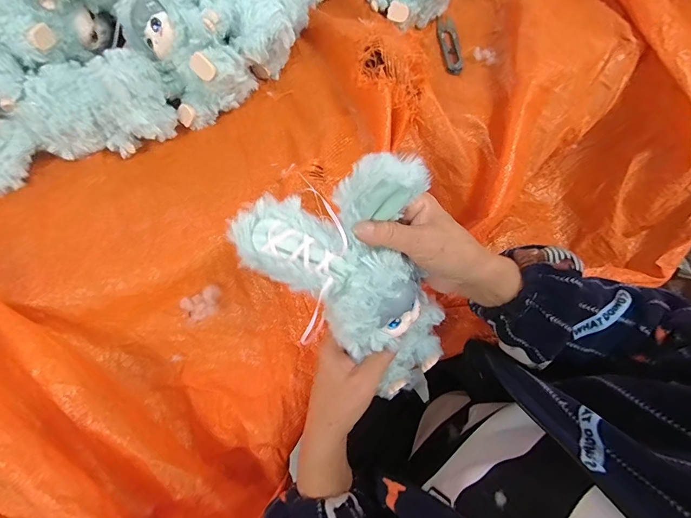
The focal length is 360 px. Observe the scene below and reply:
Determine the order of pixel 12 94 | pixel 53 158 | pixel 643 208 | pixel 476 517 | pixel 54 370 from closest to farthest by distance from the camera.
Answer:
pixel 476 517
pixel 54 370
pixel 12 94
pixel 53 158
pixel 643 208

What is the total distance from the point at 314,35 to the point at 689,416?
0.518 meters

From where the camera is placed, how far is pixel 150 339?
392mm

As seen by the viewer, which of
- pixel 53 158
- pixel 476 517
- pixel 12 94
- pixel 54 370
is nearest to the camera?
pixel 476 517

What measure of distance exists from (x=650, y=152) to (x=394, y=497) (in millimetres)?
553

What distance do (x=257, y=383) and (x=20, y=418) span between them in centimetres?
19.8

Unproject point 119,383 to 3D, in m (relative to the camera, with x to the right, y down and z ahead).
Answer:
(-0.238, 0.131, 0.379)

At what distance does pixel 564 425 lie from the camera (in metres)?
0.247

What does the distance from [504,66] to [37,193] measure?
56.2 cm

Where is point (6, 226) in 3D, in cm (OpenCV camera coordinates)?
(-35.3, -3.4, 37.4)

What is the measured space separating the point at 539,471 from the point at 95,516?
346 mm

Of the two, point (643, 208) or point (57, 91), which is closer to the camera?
point (57, 91)

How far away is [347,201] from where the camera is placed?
0.825ft

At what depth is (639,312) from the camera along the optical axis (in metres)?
0.307

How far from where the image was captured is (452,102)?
429mm

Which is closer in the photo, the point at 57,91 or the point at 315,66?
the point at 57,91

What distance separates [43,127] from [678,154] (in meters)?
0.758

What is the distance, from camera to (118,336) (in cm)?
38.3

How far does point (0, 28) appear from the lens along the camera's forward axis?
34.9cm

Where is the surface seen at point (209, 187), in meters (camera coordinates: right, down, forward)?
(-0.149, -0.079, 0.394)

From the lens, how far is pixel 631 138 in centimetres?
51.5

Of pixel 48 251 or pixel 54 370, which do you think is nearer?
pixel 54 370

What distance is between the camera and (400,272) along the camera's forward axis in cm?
28.5
